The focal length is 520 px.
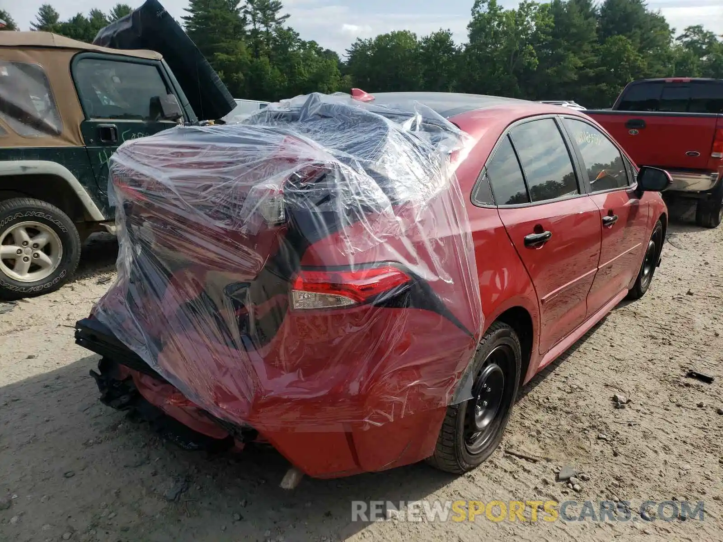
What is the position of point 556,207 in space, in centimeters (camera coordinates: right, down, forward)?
(103, -34, 275)

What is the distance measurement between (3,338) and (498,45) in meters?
54.5

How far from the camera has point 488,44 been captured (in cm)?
5128

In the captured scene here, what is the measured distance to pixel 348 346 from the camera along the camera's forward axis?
1.72 metres

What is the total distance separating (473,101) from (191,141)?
1.53 meters

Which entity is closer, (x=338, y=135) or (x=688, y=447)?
(x=338, y=135)

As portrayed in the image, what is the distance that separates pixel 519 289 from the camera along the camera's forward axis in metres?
2.38

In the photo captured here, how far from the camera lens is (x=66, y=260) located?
4570 mm

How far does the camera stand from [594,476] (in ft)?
8.24

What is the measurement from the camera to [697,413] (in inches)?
121

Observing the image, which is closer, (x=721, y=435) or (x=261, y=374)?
(x=261, y=374)

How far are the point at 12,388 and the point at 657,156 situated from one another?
770 centimetres

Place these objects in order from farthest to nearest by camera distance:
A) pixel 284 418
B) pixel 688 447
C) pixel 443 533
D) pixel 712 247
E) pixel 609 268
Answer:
1. pixel 712 247
2. pixel 609 268
3. pixel 688 447
4. pixel 443 533
5. pixel 284 418

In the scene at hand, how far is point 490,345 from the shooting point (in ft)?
7.43

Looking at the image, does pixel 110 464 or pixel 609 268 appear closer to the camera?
pixel 110 464

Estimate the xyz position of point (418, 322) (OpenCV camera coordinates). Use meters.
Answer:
(0.20, 0.18, 1.83)

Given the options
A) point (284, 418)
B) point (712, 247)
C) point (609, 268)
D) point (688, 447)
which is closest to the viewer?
point (284, 418)

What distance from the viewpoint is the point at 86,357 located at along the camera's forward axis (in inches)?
136

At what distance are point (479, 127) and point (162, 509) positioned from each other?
86.0 inches

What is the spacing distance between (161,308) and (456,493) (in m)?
1.53

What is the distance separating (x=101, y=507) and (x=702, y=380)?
3546mm

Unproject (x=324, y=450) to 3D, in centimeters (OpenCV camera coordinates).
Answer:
(-13, 63, 183)

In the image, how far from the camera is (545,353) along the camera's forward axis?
290 centimetres
